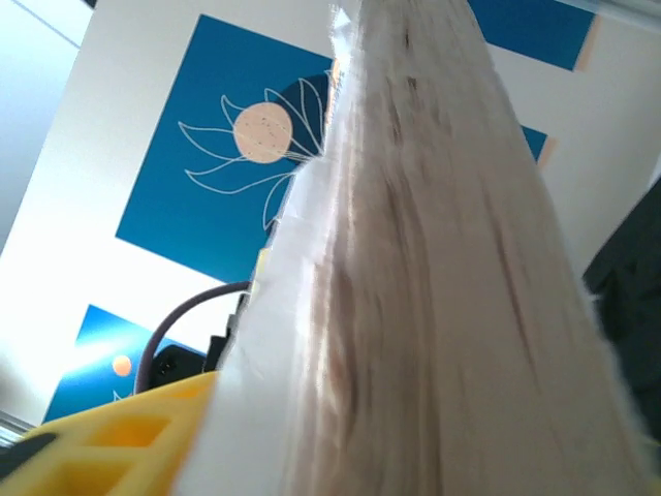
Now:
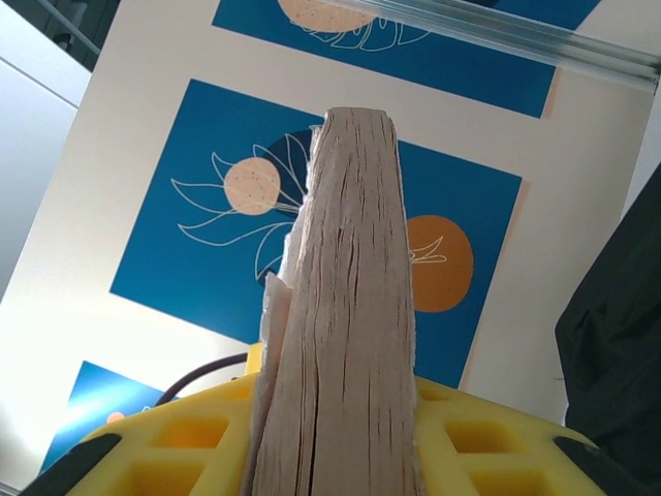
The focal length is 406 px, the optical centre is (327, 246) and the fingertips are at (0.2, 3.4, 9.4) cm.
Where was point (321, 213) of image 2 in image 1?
[381, 62]
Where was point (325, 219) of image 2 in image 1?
[389, 67]
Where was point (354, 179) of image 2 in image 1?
[420, 35]
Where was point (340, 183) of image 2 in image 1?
[401, 36]
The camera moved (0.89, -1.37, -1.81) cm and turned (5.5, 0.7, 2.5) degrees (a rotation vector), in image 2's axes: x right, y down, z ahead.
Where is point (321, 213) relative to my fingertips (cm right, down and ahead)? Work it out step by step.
Match in image 1: (381, 62)
Lens distortion: small
Corrected for the turn = (381, 62) rotated by (-5.5, -0.7, -2.5) degrees = (367, 105)
Parallax in y = 105 - 213 = -108 px
Pixels from centre = 105 - 246 = -141 px
Depth = (focal length * move down - pixels from centre * move ahead) / parallax = (406 * (-1.37) - (-141) * (-1.81)) / (-108) = (-556.22 - 255.21) / (-108) = -811.43 / (-108) = 7.5 cm
Right of the camera = (x - centre x) * depth / focal length = (321 - 327) * 7.5 / 406 = -0.1 cm
Down from the camera = (y - centre y) * depth / focal length = (213 - 246) * 7.5 / 406 = -0.6 cm
From the fingertips = (right, down, depth) - fingertips = (-0.1, -0.6, 7.5) - (0.2, 3.4, 9.4) = (-0.3, -4.0, -1.9) cm
Would the fingertips close on that exact spot? no
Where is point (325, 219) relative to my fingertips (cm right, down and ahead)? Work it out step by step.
Match in image 1: (389, 67)
Lens distortion: small
Corrected for the turn = (389, 67) rotated by (-5.5, -0.7, -2.5) degrees = (375, 110)
Parallax in y = 110 - 219 = -109 px
Pixels from centre = 110 - 246 = -136 px
Depth = (focal length * move down - pixels from centre * move ahead) / parallax = (406 * (-1.37) - (-136) * (-1.81)) / (-109) = (-556.22 - 246.16) / (-109) = -802.38 / (-109) = 7.4 cm
Right of the camera = (x - centre x) * depth / focal length = (325 - 327) * 7.4 / 406 = 0.0 cm
Down from the camera = (y - centre y) * depth / focal length = (219 - 246) * 7.4 / 406 = -0.5 cm
From the fingertips = (right, down, depth) - fingertips = (0.0, -0.5, 7.4) - (0.2, 3.4, 9.4) = (-0.2, -3.9, -2.0) cm
Would the fingertips close on that exact spot? no
